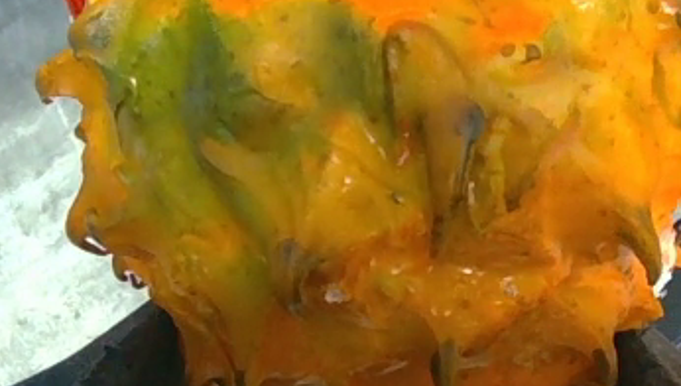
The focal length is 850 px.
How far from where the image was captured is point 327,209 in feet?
0.322

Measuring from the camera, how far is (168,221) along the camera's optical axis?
0.356 feet

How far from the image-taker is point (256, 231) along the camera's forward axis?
0.105 meters

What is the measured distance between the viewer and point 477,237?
0.320 feet

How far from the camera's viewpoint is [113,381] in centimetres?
10.4

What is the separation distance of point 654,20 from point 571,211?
26mm

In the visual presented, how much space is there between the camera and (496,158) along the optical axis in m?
0.096

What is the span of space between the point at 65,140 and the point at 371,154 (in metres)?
0.220

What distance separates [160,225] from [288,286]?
0.019m

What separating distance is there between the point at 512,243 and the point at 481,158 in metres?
0.011

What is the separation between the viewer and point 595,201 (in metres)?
0.098

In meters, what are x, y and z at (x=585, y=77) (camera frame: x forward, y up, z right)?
(0.097, 0.013, 0.029)

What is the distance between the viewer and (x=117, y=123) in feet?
0.354

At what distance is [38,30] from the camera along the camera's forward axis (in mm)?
286

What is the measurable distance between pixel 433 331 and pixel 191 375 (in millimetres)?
43

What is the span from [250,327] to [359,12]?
0.135ft

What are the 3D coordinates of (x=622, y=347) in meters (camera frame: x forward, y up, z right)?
(0.115, -0.022, 0.040)

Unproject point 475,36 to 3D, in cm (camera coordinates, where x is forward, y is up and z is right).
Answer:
(9.6, 1.8, 1.5)
